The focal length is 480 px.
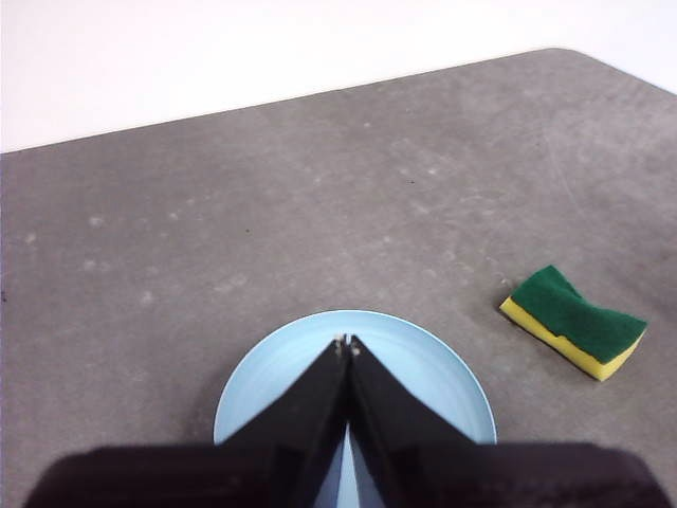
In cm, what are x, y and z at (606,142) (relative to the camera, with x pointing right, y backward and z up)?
(40.0, -74.4, 17.3)

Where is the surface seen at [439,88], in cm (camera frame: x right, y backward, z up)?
(16.7, -86.5, 29.9)

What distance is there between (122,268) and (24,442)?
0.608 ft

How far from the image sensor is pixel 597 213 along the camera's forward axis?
0.606 metres

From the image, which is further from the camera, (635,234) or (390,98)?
(390,98)

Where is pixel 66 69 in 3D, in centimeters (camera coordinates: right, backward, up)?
(-34.9, -60.0, 23.1)

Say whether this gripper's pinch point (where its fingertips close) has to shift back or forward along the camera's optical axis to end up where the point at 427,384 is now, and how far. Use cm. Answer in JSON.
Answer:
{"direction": "forward", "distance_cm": 26.2}

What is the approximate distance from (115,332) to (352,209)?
29.1 centimetres

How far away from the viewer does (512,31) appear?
3.133 ft

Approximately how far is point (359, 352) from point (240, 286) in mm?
376

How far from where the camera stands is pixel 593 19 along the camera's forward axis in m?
1.043

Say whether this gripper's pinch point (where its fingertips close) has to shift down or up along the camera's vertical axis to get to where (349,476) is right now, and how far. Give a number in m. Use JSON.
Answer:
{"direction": "down", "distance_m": 0.130}

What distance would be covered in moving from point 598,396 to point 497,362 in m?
0.084

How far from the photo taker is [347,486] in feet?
1.099

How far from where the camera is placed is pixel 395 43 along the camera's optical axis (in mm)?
828

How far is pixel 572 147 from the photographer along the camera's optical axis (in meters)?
0.726

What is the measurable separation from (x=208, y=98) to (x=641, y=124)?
27.49 inches

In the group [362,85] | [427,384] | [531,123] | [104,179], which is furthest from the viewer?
[362,85]

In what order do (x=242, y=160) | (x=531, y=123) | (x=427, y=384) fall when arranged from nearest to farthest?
(x=427, y=384) < (x=242, y=160) < (x=531, y=123)

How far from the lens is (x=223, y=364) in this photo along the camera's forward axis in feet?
1.336

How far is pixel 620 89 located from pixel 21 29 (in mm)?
957

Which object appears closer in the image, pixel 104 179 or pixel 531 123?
pixel 104 179

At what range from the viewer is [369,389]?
0.097 m

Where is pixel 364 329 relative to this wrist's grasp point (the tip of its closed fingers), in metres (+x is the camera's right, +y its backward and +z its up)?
(0.016, -0.291, -0.039)

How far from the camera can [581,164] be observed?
2.265ft

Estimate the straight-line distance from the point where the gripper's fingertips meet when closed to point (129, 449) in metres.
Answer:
0.080
